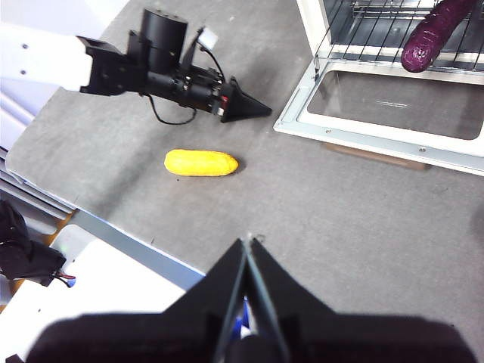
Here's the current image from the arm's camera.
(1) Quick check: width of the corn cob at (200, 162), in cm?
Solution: 4.3 cm
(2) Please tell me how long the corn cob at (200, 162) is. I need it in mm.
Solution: 129 mm
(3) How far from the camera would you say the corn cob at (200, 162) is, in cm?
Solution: 53.6 cm
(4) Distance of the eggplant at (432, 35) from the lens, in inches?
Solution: 15.2 in
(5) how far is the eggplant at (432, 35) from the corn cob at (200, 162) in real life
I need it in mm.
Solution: 347 mm
